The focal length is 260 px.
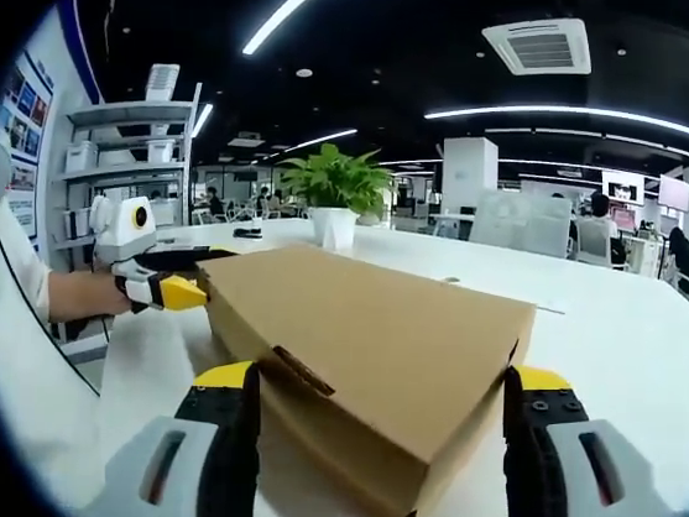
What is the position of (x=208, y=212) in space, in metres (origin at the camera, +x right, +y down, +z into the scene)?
(-2.666, -0.869, 4.515)

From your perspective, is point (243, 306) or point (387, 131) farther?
point (387, 131)

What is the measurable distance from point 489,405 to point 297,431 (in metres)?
0.09

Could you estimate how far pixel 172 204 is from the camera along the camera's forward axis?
1913 millimetres

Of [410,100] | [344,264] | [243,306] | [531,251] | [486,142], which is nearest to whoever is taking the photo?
[243,306]

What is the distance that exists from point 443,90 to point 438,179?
2.17m

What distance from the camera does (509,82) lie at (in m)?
2.22

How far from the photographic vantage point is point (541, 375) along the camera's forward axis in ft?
0.26

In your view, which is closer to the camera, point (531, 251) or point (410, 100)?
point (531, 251)

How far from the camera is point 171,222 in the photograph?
191.9 cm

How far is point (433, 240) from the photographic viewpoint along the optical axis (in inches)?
40.99

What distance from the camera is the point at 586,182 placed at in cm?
368.1

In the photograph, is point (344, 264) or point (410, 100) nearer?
point (344, 264)

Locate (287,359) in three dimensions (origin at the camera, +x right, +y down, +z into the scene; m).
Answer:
(-0.026, 0.045, 0.108)

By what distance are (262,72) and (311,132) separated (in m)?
2.52

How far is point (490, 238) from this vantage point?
995 millimetres

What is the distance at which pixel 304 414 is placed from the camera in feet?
0.33

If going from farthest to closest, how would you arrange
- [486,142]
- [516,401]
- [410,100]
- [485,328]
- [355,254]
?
[486,142] > [410,100] > [355,254] > [485,328] > [516,401]

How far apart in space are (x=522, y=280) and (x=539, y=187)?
18.879ft

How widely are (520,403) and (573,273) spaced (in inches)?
29.66

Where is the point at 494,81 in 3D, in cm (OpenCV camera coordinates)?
(183.0, -226.2, 231.1)

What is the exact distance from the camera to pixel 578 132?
276.7 cm

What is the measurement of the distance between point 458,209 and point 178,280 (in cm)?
514.3
